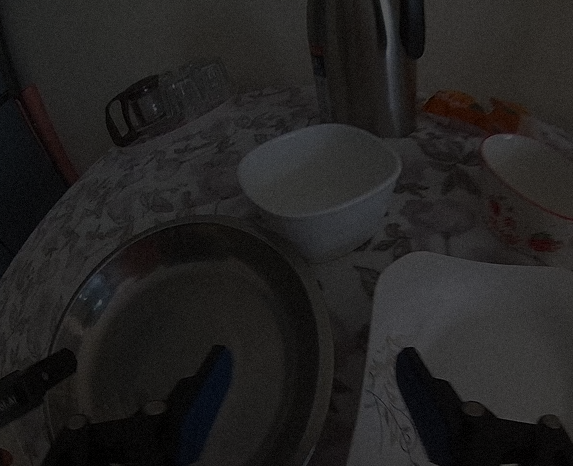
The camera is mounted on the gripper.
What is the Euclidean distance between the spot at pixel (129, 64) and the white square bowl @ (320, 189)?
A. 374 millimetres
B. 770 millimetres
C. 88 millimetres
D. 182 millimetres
B
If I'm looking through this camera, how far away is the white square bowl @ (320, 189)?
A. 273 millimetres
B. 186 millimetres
A
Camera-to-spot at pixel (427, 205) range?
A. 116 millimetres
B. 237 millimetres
B
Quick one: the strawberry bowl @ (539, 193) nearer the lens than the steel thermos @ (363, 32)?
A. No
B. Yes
B
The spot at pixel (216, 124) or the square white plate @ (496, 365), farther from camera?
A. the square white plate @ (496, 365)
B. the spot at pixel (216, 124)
B
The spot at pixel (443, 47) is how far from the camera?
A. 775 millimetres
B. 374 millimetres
B
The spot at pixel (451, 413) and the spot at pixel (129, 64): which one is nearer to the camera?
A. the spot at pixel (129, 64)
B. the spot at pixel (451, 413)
B
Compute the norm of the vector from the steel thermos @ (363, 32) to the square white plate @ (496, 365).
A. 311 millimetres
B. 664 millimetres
A
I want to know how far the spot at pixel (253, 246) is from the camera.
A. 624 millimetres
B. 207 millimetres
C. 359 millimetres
B
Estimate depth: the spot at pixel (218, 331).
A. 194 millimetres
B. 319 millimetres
A
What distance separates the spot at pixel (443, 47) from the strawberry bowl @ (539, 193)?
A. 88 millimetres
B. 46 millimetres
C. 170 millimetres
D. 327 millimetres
D
